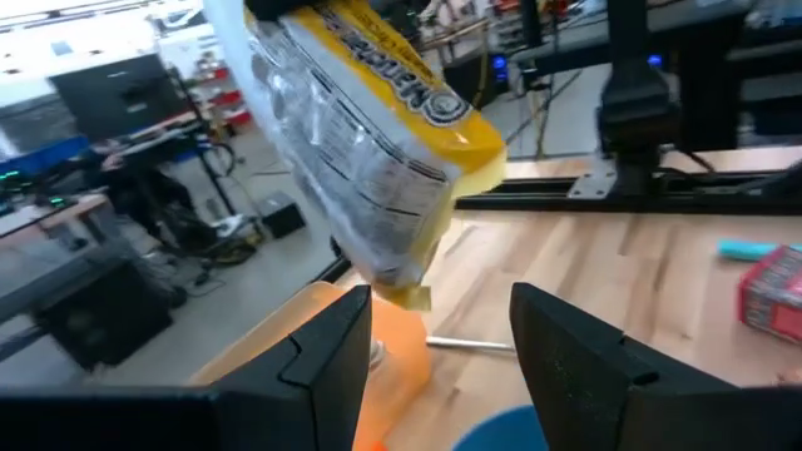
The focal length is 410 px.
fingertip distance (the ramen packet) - 4.9 cm
